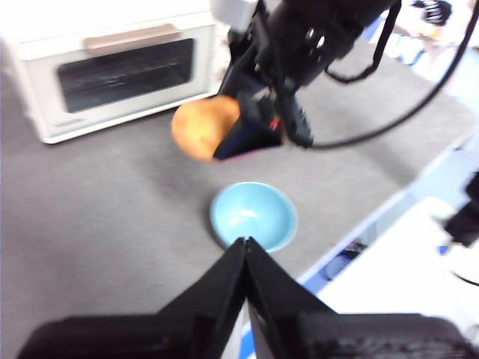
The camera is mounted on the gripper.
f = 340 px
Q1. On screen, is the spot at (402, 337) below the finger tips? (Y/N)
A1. Y.

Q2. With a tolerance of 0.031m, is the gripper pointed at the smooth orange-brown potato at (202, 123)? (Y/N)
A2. N.

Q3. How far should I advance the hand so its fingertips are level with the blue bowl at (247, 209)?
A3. 381mm.

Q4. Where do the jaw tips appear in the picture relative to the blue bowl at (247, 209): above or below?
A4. Below.

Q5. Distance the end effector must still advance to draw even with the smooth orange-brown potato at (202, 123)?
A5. 237mm.

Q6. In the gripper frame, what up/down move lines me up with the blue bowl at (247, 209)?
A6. Down: 161mm.

